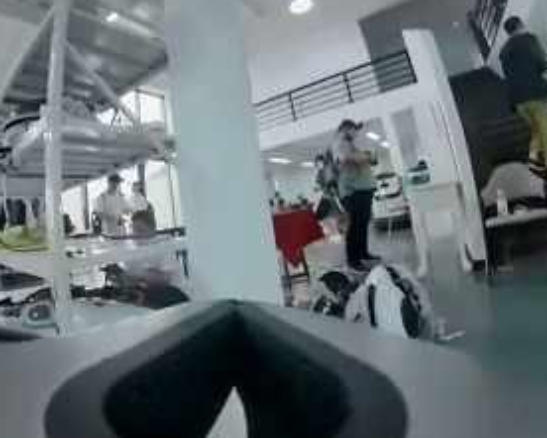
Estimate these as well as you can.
<question>From where this photo was taken, how far away is the surface at <460, 6>?</question>
<answer>~421.7 cm</answer>
<question>please estimate depth for the surface at <290, 20></question>
<answer>~562.5 cm</answer>
<question>From this vantage point, how far off is the surface at <234, 278>?</question>
<answer>~91.3 cm</answer>
<question>The surface at <54, 20> or the surface at <322, 28>, which one's closer?</question>
<answer>The surface at <54, 20></answer>
<question>Report the depth value at the surface at <121, 147>.</question>
<answer>~108.0 cm</answer>
<question>What depth does the camera see the surface at <167, 0> at?</question>
<answer>~90.2 cm</answer>
<question>Taking depth into account, what's the distance between the surface at <167, 0> and the surface at <54, 20>?</question>
<answer>~47.3 cm</answer>
